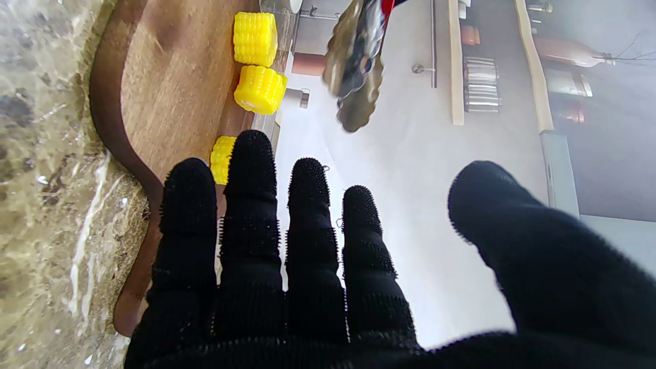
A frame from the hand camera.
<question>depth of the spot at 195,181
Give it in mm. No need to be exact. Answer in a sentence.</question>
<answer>That's 91mm.</answer>
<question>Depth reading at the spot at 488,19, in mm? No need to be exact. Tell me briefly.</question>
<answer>Somewhere near 742mm.</answer>
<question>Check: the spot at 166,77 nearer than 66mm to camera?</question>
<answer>no</answer>
